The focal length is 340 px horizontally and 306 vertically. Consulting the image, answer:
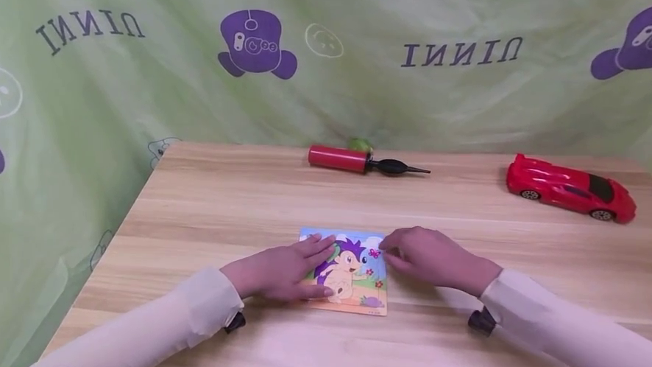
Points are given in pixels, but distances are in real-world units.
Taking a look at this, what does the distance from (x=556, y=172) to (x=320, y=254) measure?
461 mm

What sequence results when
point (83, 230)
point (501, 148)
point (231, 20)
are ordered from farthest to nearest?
1. point (501, 148)
2. point (83, 230)
3. point (231, 20)

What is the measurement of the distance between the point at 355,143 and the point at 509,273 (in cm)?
40.0

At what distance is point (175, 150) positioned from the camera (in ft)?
2.505

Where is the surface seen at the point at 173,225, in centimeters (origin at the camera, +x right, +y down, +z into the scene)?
(-28.5, 8.7, 63.2)

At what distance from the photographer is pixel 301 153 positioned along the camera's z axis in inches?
29.73

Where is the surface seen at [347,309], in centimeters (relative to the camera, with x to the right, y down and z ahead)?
(3.1, 20.5, 53.0)

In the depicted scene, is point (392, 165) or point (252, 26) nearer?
point (252, 26)

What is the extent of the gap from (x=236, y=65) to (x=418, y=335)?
21.25 inches

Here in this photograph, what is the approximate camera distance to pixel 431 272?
1.501 feet

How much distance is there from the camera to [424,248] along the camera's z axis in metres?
0.474

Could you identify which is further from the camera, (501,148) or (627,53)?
(501,148)

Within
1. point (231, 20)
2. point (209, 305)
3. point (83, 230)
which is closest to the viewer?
point (209, 305)

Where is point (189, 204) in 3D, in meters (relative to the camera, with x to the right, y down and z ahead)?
(-0.269, 0.046, 0.666)

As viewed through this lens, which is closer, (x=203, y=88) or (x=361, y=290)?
(x=361, y=290)

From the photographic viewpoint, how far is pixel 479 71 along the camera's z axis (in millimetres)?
555

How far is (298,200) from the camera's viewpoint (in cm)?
67.1

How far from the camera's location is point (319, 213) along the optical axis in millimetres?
649

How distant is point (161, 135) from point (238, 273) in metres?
0.462

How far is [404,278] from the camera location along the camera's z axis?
597mm

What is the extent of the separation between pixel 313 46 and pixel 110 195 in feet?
1.667

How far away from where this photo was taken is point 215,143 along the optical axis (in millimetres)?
773

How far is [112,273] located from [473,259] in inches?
22.25
